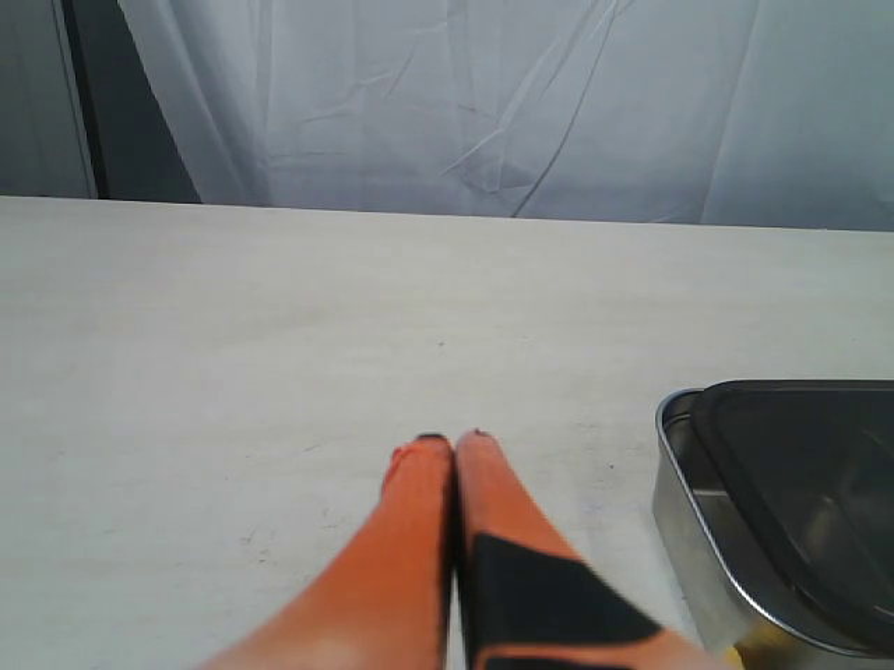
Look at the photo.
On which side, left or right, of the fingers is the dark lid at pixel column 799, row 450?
right
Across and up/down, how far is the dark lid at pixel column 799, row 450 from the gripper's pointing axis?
7.2 inches right and 5.0 inches down
